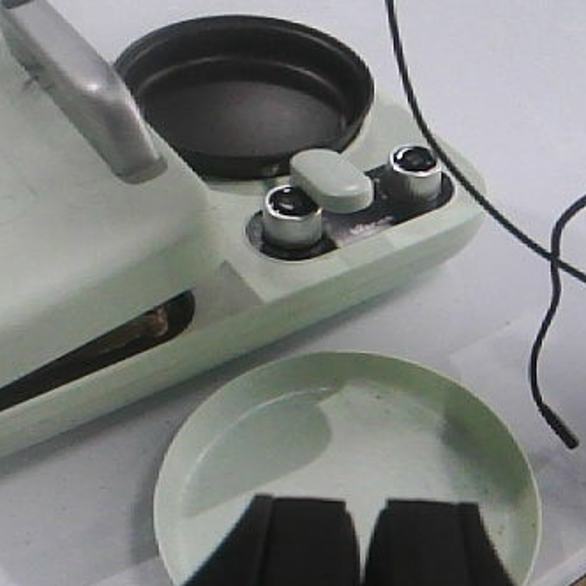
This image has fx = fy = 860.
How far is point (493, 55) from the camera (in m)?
0.753
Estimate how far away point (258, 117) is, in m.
0.577
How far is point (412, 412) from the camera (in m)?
0.476
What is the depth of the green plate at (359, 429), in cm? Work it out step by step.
Physical size ≈ 18.4 cm
Edge pixels: (161, 469), (530, 469)
Size in the image = 530 - 161 = 369 px
Depth = focal length · physical size / size in the image = 860 · 18.4 / 369 = 42.9 cm
